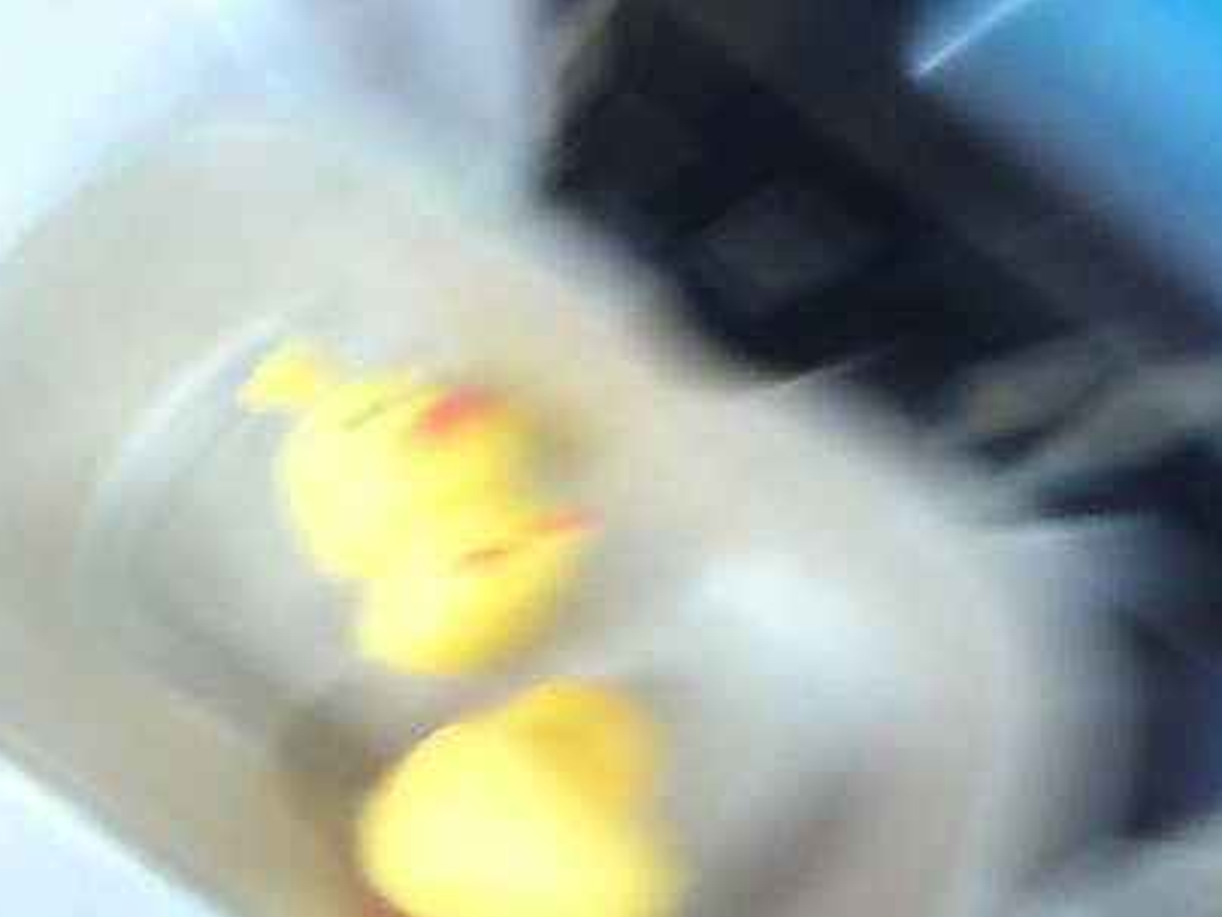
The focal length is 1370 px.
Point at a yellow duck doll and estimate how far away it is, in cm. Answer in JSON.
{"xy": [406, 479], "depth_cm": 21.9}
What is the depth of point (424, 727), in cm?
24.2
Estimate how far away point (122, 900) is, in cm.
23.9
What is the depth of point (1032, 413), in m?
0.189
